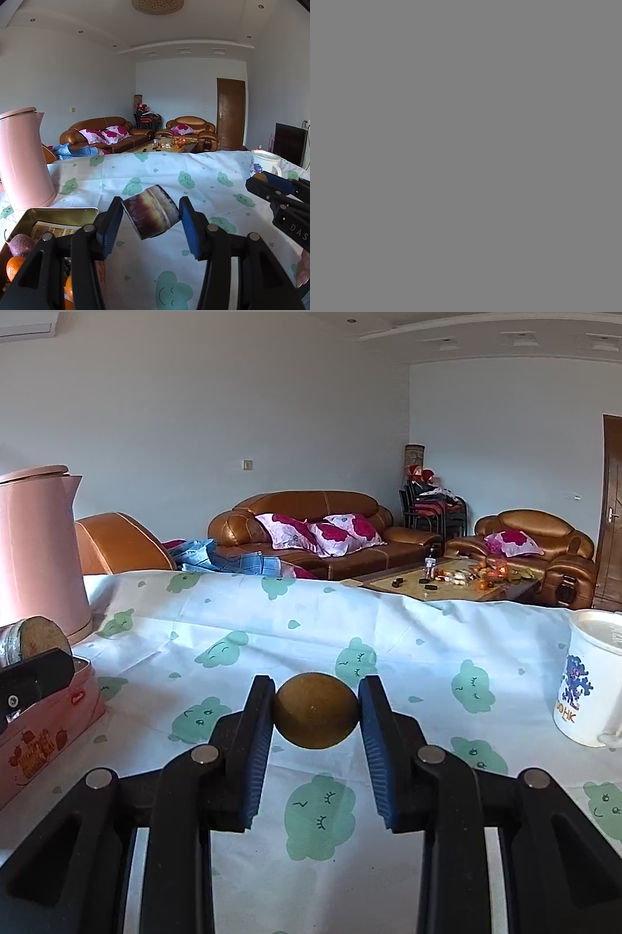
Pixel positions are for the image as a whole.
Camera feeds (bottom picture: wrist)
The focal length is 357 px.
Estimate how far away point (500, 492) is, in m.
3.666
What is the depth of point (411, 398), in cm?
421.2
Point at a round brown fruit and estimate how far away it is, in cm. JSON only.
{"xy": [317, 710], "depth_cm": 10.5}
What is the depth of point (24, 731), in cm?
17.1
